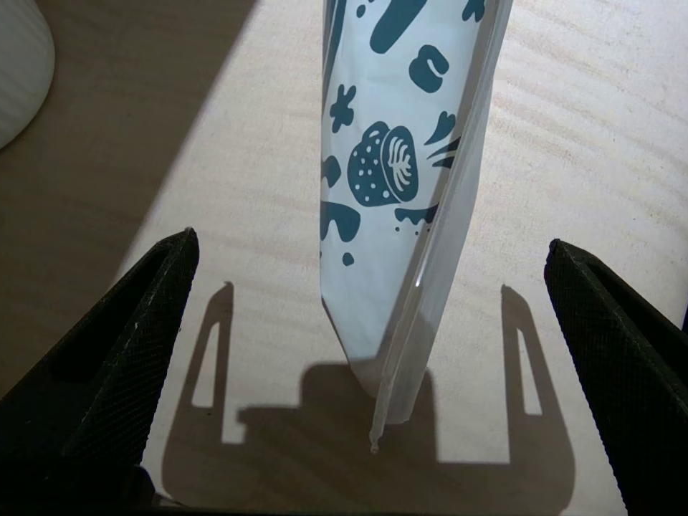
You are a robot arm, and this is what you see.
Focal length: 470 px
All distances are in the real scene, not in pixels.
Query: From pixel (x=582, y=98), how far is pixel (x=292, y=352)?
Result: Roughly 14.7 cm.
Query: Estimate the true distance between pixel (x=240, y=52) and pixel (x=500, y=461).
Result: Roughly 18.2 cm.
Query: what is distance of pixel (x=171, y=280) to the camera
Result: Roughly 10.2 cm.
Query: Determine whether pixel (x=582, y=98) is located at a distance greater than 8.2 cm from the camera. (yes/no)
Result: Yes.
